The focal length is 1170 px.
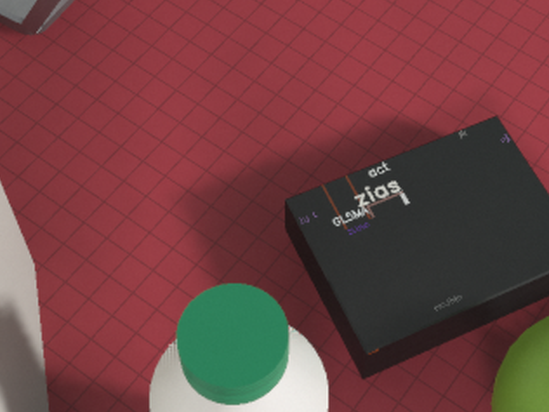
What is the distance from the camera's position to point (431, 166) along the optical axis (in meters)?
0.479

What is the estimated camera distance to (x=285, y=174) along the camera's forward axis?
0.510 m

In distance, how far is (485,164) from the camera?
18.88 inches

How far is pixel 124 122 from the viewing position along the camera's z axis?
525 millimetres

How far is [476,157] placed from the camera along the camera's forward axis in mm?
481

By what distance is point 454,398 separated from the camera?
45.8cm

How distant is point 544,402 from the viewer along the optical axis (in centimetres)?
39.3

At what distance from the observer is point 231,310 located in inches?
12.56
